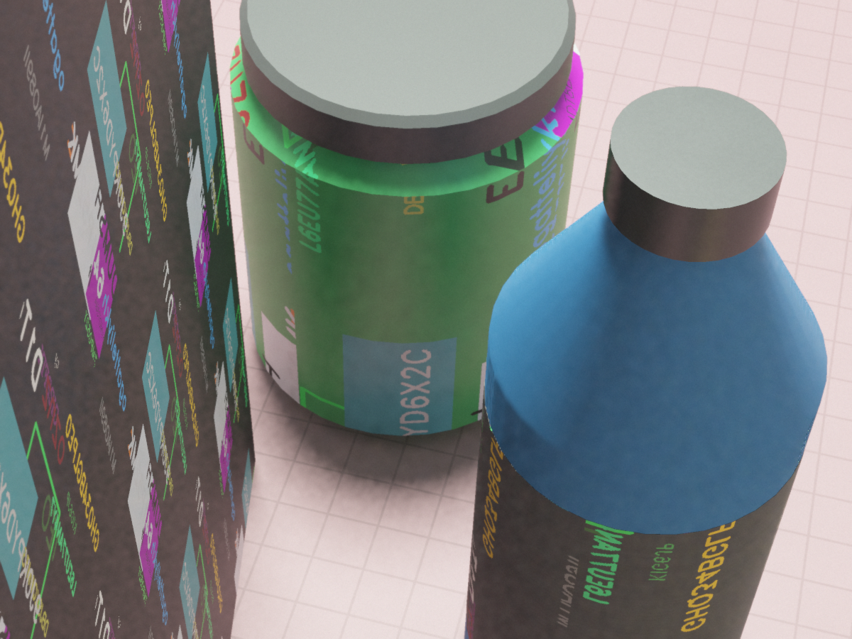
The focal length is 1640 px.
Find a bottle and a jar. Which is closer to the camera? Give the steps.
Bottle: pixel (647, 392), depth ≈ 29.3 cm
Jar: pixel (397, 191), depth ≈ 37.6 cm
Comparison: 29.3 < 37.6
Closer: bottle
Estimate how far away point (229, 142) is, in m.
0.527
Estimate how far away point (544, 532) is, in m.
0.325
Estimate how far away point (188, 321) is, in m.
0.319
